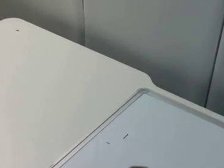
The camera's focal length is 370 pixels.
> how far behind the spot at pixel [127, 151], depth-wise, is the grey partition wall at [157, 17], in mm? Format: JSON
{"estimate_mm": 176}
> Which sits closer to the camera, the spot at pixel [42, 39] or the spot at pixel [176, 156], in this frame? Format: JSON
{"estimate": "spot at pixel [176, 156]"}
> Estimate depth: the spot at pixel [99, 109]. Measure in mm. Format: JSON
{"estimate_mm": 790}
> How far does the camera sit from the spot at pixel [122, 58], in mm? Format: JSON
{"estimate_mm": 1006}
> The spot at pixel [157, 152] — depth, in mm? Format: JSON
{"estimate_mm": 683}
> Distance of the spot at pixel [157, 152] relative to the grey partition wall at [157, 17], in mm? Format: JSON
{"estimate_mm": 334}
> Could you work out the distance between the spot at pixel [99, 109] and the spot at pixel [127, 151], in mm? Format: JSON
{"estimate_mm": 139}
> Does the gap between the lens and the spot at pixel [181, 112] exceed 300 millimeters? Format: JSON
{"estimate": true}
